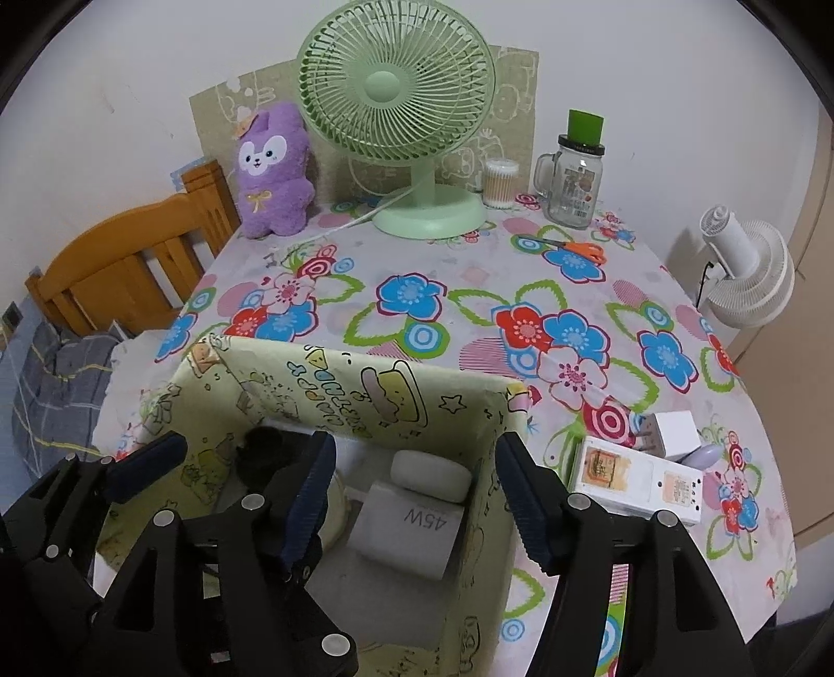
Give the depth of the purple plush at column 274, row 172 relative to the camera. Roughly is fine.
38 cm.
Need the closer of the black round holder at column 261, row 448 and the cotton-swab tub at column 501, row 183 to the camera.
The black round holder.
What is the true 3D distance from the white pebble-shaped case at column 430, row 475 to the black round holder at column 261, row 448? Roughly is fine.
12 cm.
